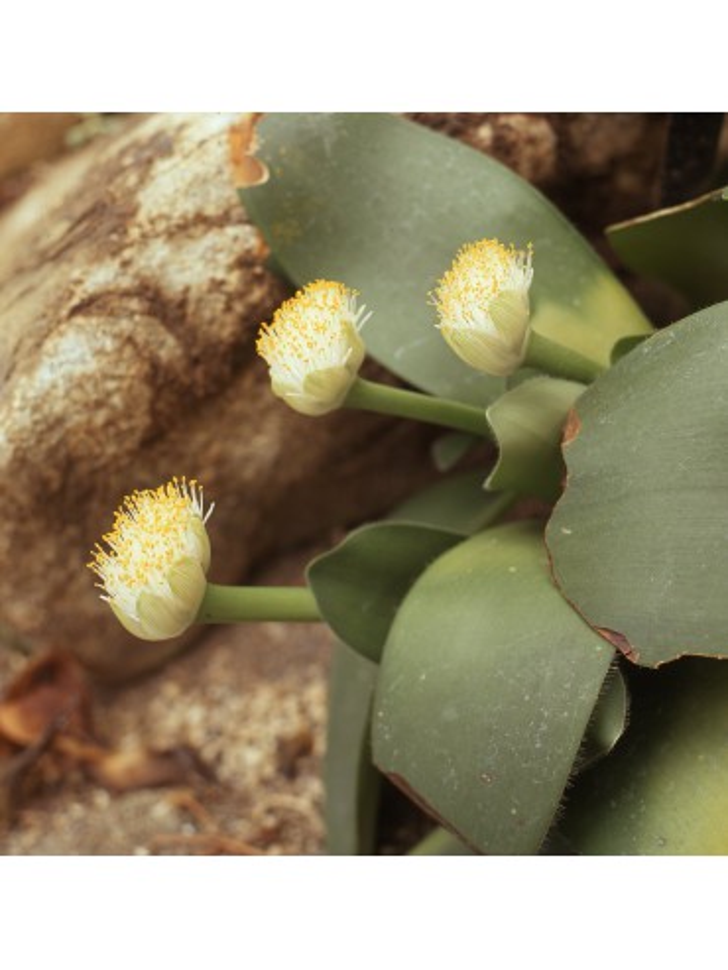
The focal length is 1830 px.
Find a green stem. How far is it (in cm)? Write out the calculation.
Location: (418, 406)
Endpoints: (349, 392), (488, 425)
Size in pixels = sqrt((488 - 349)^2 + (425 - 392)^2) = 143 px
Actual size: about 4.2 cm
Distance = focal length * actual size / size in pixels = 1830 * 4.2 / 143 = 53.7 cm
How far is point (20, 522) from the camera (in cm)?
58.6
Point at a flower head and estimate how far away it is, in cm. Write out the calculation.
Location: (156, 559)
Endpoints: (142, 638), (174, 479)
Size in pixels = sqrt((174 - 142)^2 + (638 - 479)^2) = 162 px
Actual size: about 4.3 cm
Distance = focal length * actual size / size in pixels = 1830 * 4.3 / 162 = 48.6 cm
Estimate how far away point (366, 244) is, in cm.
55.8
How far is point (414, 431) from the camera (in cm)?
65.6
